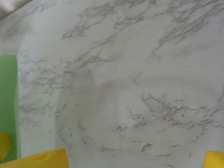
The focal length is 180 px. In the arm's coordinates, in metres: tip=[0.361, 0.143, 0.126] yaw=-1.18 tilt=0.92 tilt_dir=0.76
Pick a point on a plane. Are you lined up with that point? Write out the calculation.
Plane: at (3, 102)
Spot straight below the gripper: (183, 164)
Error right in the picture ≈ -0.189 m
Error up in the picture ≈ 0.066 m
Picture right, in the arm's axes = (cos(yaw), sin(yaw)) = (cos(-1.18), sin(-1.18)) = (0.381, -0.925)
Picture up, in the arm's axes = (-sin(yaw), cos(yaw)) = (0.925, 0.381)
Move = error right * picture right + error up * picture up = -0.189 * (0.381, -0.925) + 0.066 * (0.925, 0.381) = (-0.011, 0.200) m
New position = tip + move = (0.361, 0.143) + (-0.011, 0.200) = (0.350, 0.343) m
Distance to move = sqrt((-0.011)^2 + 0.200^2) = 0.200 m
Lined up (within 0.02 m)? 0.200 >= 0.02, so no
